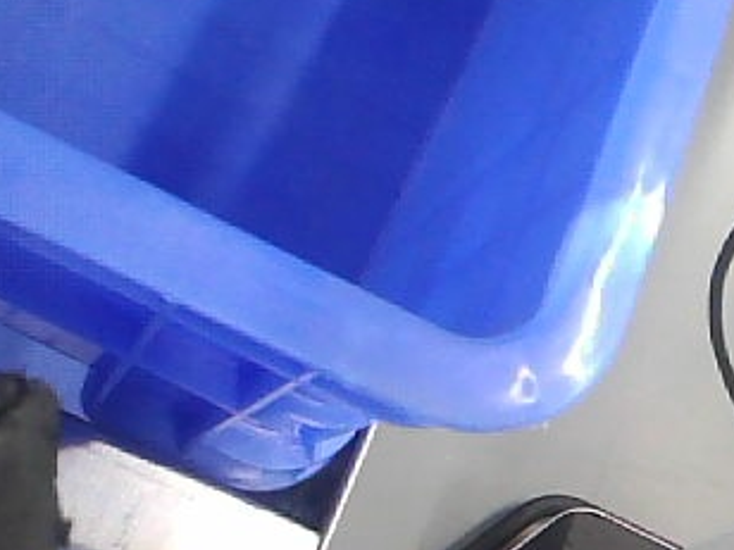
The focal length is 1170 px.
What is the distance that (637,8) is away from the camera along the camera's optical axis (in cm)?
22.8

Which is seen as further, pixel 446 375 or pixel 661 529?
pixel 661 529

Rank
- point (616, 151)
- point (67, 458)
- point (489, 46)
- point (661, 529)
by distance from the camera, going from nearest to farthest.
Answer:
point (616, 151) < point (67, 458) < point (489, 46) < point (661, 529)

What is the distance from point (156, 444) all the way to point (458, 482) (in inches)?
33.15

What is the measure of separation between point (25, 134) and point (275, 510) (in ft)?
0.52

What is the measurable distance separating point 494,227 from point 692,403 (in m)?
1.00

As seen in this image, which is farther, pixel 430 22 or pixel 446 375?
pixel 430 22

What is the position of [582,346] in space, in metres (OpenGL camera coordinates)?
(0.036, -0.012, -0.196)

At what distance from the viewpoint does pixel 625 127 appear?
0.690ft

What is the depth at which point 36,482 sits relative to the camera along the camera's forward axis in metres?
0.10

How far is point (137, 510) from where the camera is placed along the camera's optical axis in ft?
0.99

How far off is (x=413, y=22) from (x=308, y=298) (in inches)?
8.89

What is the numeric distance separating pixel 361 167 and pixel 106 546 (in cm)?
13.8

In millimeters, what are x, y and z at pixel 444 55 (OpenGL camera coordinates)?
(26, 74, -390)

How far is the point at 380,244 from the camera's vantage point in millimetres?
362

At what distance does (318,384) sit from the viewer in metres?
0.20

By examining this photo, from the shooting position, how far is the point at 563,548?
1.05 meters

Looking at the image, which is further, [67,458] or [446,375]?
[67,458]

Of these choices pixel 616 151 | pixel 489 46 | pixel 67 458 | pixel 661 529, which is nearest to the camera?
pixel 616 151

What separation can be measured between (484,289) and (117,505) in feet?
0.41

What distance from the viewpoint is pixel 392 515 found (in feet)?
3.60

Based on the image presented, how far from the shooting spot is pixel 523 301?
8.10 inches

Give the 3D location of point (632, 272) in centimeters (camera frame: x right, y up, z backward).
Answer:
(4.6, 0.0, -20.3)
